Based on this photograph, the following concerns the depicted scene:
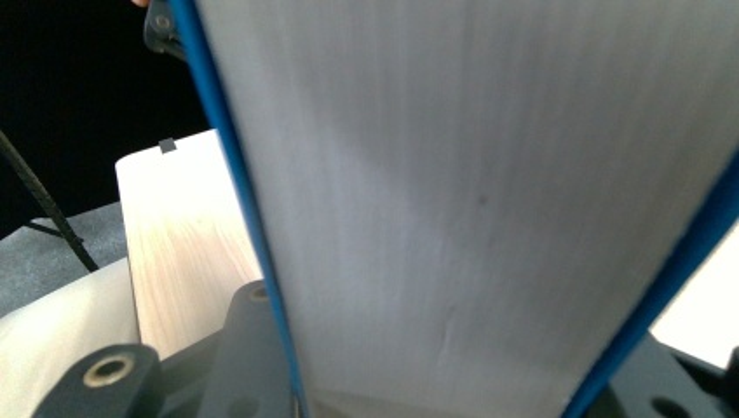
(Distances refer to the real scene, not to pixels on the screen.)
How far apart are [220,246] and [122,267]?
0.450 feet

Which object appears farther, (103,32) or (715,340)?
(103,32)

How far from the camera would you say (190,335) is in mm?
283

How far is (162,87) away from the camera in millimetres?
1218

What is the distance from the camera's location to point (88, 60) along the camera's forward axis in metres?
1.105

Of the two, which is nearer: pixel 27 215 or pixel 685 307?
pixel 685 307

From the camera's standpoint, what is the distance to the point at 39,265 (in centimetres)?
133.8

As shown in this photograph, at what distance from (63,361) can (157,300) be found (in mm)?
103

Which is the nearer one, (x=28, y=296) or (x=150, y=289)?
(x=150, y=289)

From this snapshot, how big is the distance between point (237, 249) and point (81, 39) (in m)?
1.129

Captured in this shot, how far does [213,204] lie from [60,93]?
3.540 ft

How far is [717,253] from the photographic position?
0.303m

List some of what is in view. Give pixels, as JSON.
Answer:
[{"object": "white page block", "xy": [488, 199]}]

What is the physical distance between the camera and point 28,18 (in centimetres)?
100.9

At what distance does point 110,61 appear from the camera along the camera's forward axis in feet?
3.697

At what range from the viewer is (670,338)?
9.73 inches

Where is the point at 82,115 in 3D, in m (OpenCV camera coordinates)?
(-0.895, -0.296, 1.177)

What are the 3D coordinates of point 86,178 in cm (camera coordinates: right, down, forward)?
(-96.8, -10.9, 129.0)
